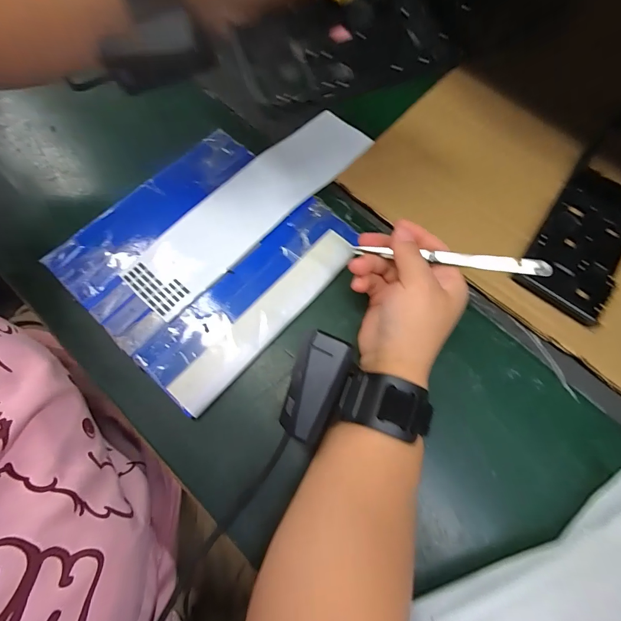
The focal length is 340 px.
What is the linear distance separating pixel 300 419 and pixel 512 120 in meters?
0.389

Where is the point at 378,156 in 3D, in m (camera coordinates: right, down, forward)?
(0.068, -0.155, 0.344)

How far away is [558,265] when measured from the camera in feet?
0.984

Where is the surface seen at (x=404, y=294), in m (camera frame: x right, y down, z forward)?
(0.060, -0.010, 0.220)

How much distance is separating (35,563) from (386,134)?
1.361 feet

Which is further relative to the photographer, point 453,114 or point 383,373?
point 453,114

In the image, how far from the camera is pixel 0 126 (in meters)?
0.410

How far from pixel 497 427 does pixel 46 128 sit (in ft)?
1.944

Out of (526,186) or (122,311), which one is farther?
(526,186)

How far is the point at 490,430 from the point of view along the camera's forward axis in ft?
0.863

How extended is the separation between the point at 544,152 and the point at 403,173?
0.156 m

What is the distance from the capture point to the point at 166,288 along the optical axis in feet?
0.926

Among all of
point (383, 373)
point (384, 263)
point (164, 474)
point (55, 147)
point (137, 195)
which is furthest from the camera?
point (55, 147)

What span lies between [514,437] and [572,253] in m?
0.173

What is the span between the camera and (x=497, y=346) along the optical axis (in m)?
0.284

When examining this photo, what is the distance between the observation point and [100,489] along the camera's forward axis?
0.722 ft

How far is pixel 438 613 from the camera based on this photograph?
0.691 ft

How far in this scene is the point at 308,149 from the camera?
331 mm

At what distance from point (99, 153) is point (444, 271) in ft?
1.551

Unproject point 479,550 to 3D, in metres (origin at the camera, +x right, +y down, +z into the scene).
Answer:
(0.113, 0.160, 0.228)

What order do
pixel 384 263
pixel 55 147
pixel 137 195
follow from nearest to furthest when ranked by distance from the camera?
pixel 384 263 < pixel 137 195 < pixel 55 147

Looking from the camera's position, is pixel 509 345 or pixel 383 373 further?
pixel 509 345

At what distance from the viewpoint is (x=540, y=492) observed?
244mm
